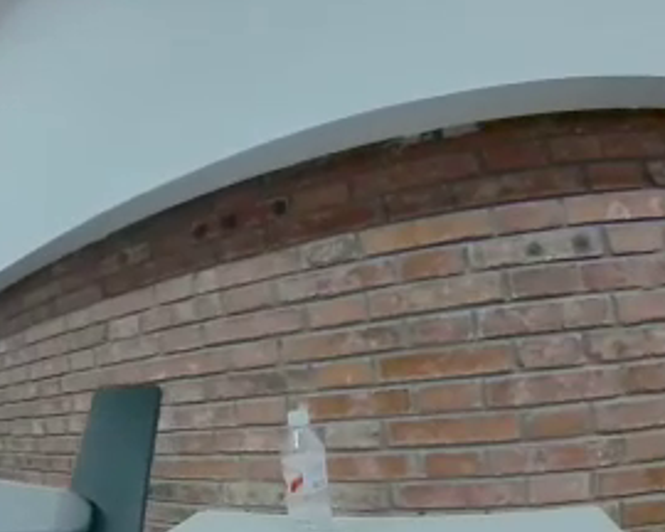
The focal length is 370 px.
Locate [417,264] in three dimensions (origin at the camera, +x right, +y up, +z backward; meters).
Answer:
(0.153, 0.005, -0.688)

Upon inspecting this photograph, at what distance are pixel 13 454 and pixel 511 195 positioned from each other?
1.651 metres

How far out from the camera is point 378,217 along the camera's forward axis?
2.390 ft

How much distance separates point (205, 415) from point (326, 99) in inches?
26.08

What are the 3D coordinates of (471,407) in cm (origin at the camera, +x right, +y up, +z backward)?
(24.8, -23.3, -60.2)

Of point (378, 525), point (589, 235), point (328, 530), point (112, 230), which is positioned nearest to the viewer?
point (328, 530)

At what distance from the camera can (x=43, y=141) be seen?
2.923 ft

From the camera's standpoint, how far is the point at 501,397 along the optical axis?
1.945ft

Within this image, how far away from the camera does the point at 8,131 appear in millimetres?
980

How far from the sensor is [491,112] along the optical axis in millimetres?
646

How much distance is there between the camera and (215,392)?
739mm

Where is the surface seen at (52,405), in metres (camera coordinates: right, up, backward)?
(-0.851, -0.373, -0.891)

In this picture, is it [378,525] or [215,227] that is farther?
[215,227]

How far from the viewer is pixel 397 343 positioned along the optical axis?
0.663m

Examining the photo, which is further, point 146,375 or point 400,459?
point 146,375

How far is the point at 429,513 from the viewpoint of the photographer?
56.8 centimetres

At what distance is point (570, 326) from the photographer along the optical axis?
1.946ft

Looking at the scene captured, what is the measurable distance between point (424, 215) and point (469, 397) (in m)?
0.336

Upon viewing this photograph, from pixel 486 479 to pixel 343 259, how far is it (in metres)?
0.479

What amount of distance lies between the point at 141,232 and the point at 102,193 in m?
0.153

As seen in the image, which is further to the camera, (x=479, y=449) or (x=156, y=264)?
(x=156, y=264)

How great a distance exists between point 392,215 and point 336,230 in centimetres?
11.0

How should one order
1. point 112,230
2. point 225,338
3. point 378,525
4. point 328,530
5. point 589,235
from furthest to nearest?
point 112,230
point 225,338
point 589,235
point 378,525
point 328,530
